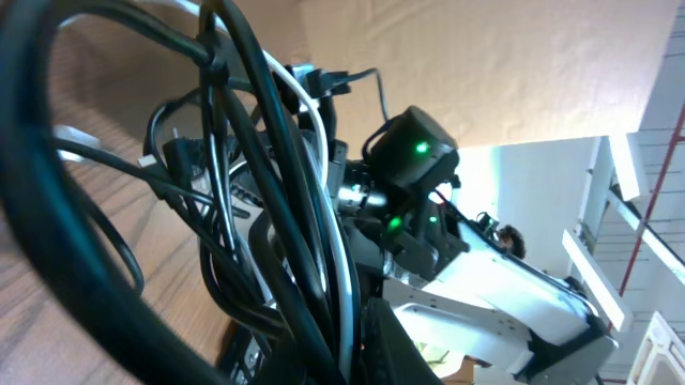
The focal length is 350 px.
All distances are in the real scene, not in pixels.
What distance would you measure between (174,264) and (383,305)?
29.6 centimetres

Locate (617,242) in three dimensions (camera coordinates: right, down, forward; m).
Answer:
(2.602, 0.475, 3.296)

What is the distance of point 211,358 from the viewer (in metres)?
0.369

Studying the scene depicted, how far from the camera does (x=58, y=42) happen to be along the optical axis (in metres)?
0.225

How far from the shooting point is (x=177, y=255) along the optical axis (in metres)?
0.326

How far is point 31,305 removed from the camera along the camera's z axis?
20.1 centimetres

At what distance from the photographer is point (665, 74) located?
2556 mm

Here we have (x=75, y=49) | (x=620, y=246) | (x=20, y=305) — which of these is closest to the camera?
(x=20, y=305)

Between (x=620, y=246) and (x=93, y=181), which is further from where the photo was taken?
(x=620, y=246)

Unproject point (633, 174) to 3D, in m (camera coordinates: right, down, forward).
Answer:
(2.258, -0.141, 2.699)

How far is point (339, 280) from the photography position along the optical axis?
0.264ft

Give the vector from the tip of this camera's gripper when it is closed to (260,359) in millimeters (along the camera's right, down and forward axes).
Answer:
(-97, 159, 302)

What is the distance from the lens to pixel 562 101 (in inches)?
32.76

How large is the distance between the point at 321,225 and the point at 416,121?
0.231 meters

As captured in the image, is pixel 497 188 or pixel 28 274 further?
pixel 497 188

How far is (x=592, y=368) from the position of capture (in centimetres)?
37.5

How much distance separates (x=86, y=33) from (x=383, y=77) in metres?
0.677

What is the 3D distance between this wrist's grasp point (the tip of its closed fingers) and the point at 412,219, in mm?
240

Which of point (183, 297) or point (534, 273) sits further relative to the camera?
point (534, 273)

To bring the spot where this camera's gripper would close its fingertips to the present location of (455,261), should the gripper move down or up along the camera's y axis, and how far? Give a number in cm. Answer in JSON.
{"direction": "down", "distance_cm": 3.4}

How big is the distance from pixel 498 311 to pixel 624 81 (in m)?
0.712

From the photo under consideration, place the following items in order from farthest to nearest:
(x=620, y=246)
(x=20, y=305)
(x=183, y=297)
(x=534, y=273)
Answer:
(x=620, y=246) → (x=534, y=273) → (x=183, y=297) → (x=20, y=305)

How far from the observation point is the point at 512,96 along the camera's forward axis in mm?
835

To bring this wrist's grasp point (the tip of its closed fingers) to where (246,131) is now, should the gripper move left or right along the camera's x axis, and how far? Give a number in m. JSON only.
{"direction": "left", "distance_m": 0.024}

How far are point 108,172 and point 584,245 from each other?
169.87 inches

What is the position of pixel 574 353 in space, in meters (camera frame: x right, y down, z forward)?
(0.249, 0.175, 0.375)

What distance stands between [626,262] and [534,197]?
3.244 ft
